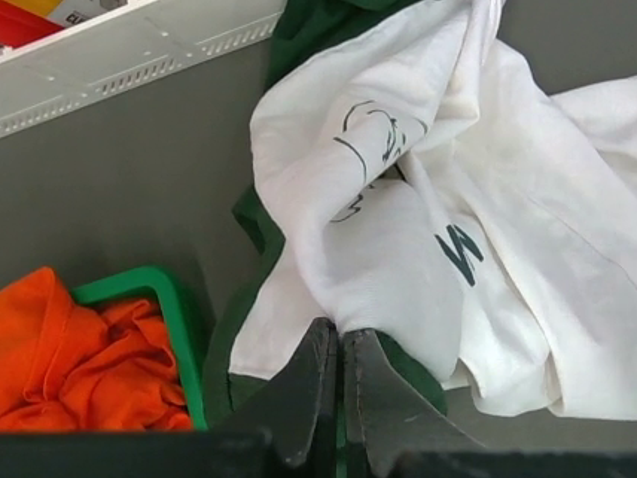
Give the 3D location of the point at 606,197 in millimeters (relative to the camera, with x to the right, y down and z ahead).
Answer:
(164, -24, 325)

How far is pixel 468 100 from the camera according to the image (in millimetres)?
322

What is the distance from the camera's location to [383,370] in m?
0.10

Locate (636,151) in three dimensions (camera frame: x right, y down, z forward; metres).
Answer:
(0.183, -0.051, 0.328)

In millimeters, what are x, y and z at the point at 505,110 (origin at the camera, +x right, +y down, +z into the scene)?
(110, -75, 341)

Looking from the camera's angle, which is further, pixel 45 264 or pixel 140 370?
pixel 45 264

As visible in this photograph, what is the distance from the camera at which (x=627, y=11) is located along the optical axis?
0.36 meters

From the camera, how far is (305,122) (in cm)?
32.3

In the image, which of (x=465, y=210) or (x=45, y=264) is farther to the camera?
(x=45, y=264)

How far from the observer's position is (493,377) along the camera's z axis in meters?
0.28

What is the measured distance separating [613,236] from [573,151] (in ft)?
0.17

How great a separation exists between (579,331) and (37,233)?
37.0 centimetres

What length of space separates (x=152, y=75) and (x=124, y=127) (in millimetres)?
43

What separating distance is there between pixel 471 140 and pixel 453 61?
4.7cm

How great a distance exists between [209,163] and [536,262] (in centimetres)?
22.6

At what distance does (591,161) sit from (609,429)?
0.544 ft

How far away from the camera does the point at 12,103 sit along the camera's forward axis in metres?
0.39

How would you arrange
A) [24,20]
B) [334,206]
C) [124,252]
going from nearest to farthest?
[334,206], [24,20], [124,252]

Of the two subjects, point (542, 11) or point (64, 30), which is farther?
point (542, 11)

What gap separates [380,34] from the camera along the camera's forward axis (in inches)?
13.58

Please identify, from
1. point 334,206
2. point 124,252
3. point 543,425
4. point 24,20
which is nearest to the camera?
point 334,206

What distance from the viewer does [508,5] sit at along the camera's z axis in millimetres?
371

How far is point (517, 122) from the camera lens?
1.112ft
